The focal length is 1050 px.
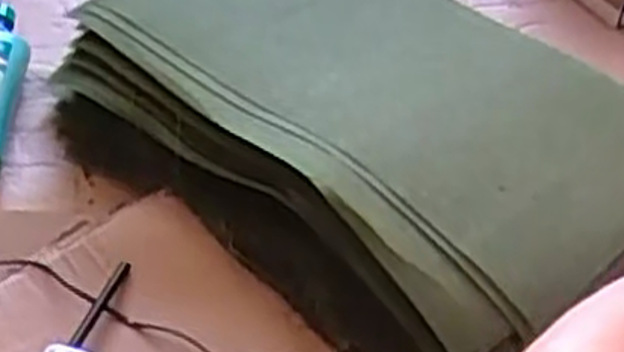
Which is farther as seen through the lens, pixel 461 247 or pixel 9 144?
pixel 9 144

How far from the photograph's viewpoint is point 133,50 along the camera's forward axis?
3.394 ft

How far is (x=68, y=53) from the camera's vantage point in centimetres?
108.5

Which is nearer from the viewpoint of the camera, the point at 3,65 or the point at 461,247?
the point at 461,247

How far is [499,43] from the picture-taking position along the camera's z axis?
1.080 metres

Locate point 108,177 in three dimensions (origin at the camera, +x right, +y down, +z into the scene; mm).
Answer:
(-210, 1, 1086)

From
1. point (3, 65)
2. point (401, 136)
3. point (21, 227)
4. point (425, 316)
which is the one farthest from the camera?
point (3, 65)

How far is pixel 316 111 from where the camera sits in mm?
941

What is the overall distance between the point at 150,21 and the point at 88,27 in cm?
7.9

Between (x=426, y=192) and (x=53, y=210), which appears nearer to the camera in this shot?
(x=426, y=192)

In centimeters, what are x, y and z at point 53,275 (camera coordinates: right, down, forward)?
(-23.8, 9.2, 97.9)

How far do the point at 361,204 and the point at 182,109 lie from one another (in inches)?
8.65

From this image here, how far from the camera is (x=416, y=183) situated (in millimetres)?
887

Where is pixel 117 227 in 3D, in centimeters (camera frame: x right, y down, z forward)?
(-18.5, 4.9, 100.7)

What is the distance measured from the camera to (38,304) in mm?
956

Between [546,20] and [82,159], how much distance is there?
0.626 meters

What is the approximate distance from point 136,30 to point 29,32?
0.700 feet

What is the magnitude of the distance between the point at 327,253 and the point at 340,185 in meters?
0.058

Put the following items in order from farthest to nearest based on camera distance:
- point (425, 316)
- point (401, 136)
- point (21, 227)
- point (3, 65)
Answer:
1. point (3, 65)
2. point (21, 227)
3. point (401, 136)
4. point (425, 316)

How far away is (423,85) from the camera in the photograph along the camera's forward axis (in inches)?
38.93

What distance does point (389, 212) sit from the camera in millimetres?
877

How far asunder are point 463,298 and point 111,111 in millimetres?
418

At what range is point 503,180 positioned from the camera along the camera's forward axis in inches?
36.16
